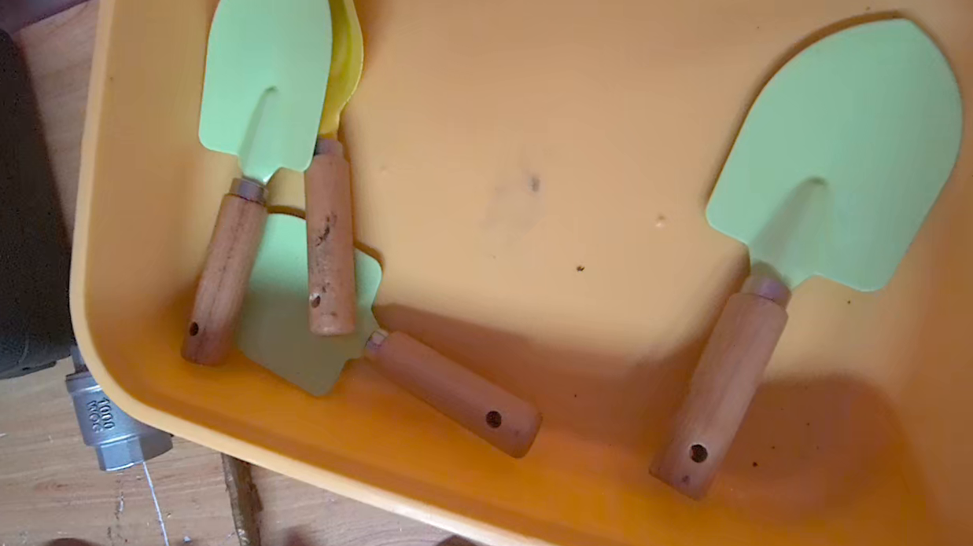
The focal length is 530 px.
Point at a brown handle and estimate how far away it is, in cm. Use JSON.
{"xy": [460, 394], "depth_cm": 23.4}
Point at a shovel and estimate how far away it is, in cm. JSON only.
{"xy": [843, 152], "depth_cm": 21.4}
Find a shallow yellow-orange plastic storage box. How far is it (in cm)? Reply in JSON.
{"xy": [586, 9], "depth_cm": 23.6}
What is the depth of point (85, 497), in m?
0.326
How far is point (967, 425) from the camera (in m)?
0.175
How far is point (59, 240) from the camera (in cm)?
31.1
